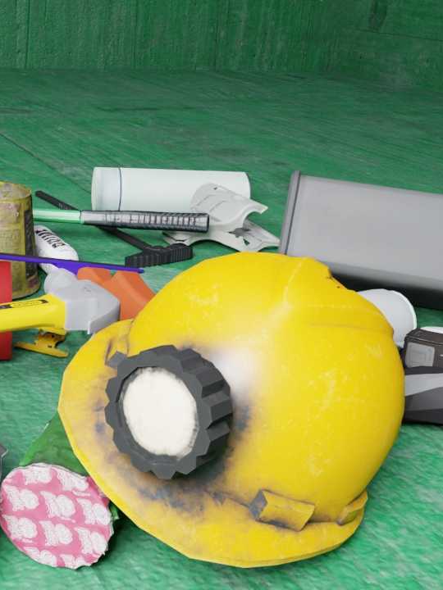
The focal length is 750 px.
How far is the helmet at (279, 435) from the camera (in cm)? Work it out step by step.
Edge pixels: (59, 409), (404, 409)
True size across the view: about 21.9 cm
Size in pixels = 404 - 59 = 345 px
Distance from the camera = focal length * true size / size in pixels = 750 * 21.9 / 345 = 47.6 cm
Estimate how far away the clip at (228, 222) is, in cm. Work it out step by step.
Edge pixels: (164, 231), (278, 246)
True size across the view: about 15.2 cm
Size in pixels = sqrt((278 - 164)^2 + (246 - 231)^2) = 115 px
Distance from the camera = focal length * true size / size in pixels = 750 * 15.2 / 115 = 99.1 cm
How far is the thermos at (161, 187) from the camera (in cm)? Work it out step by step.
Edge pixels: (90, 188), (250, 193)
True size across the view: about 23.5 cm
Size in pixels = sqrt((250 - 90)^2 + (193 - 188)^2) = 160 px
Distance from the camera = focal length * true size / size in pixels = 750 * 23.5 / 160 = 110.2 cm
